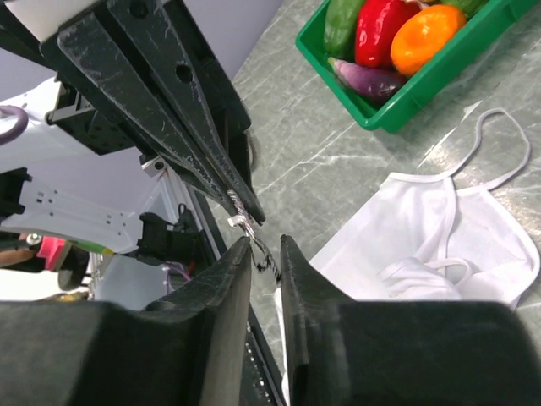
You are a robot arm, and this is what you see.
Query: To set a cup down right next to the purple eggplant, which side of the image should it go on, left or right?
Result: Right.
Query: Of the gripper's right or left sides in the wrist camera view, which one lacks the purple eggplant?
Result: Left.
